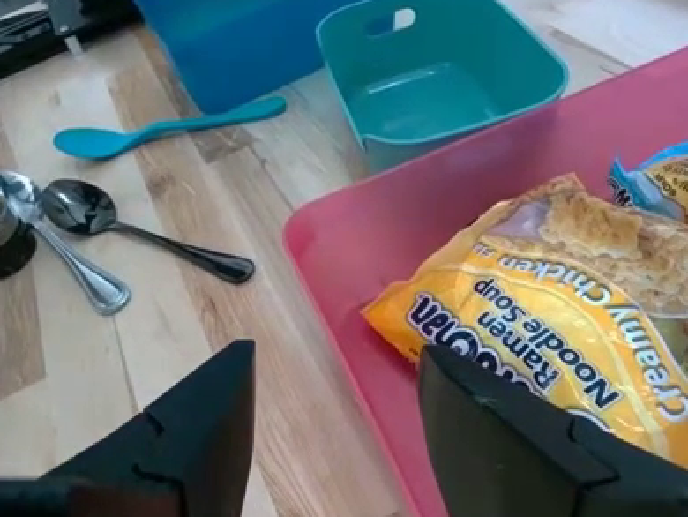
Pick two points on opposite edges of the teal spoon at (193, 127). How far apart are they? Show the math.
Physical size ≈ 17.2 cm
Edge pixels: (57, 149), (280, 113)
Size in pixels = √((280 - 57)² + (149 - 113)²) = 226 px
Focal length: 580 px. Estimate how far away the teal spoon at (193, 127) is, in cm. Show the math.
Depth = focal length · physical size / size in pixels = 580 · 17.2 / 226 = 44.1 cm
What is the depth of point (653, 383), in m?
0.183
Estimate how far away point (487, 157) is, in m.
0.260
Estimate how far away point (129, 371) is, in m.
0.298
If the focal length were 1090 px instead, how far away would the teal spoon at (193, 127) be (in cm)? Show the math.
Depth = focal length · physical size / size in pixels = 1090 · 17.2 / 226 = 83.0 cm
